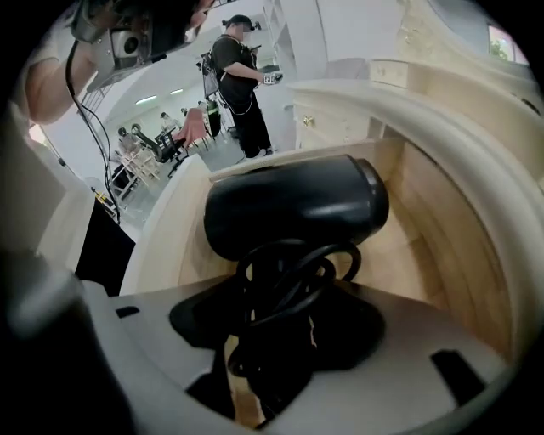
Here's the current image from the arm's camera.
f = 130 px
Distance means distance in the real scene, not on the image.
distance between point column 233, row 158 and point column 291, row 117 ... 105 cm
point column 286, row 111 distance from viewpoint ... 84 cm
lens-to-point column 291, row 117 distance ... 87 cm
which farther point column 276, row 144 vs point column 194, row 285 ... point column 276, row 144
point column 212, row 282 z-depth ... 7 cm
farthest of point column 289, row 99 and point column 233, row 158 ... point column 233, row 158
